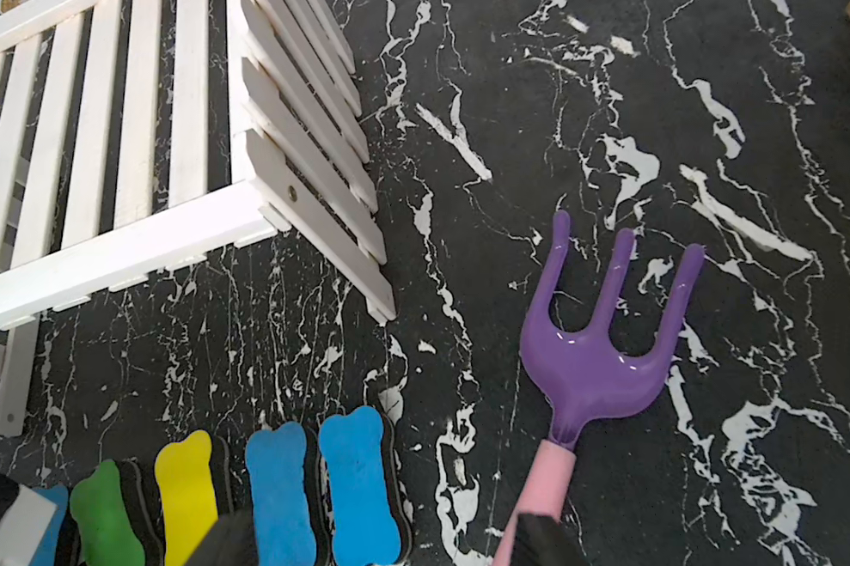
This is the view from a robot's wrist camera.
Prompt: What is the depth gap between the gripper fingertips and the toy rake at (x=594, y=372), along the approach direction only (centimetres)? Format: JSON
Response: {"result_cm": 16.1}

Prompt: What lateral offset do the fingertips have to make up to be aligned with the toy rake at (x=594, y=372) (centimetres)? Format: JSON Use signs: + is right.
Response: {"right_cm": 10.1}

